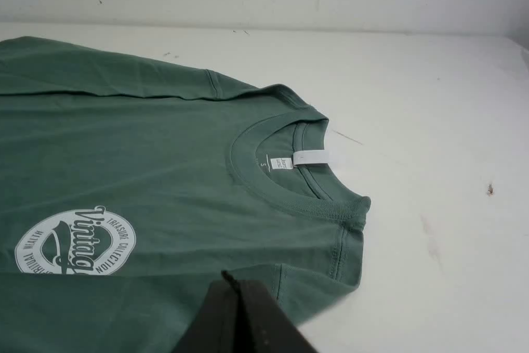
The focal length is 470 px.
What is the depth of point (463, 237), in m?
0.359
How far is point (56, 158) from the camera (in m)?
0.397
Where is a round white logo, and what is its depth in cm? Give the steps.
Position in the image: (75, 241)
Edge pixels: (19, 240), (136, 240)
Span in the image = 136 - 19 = 117 px
Physical span ≈ 7.9 cm
Distance = focal length · physical span / span in the image = 470 · 7.9 / 117 = 31.7 cm
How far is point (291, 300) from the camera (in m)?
0.293
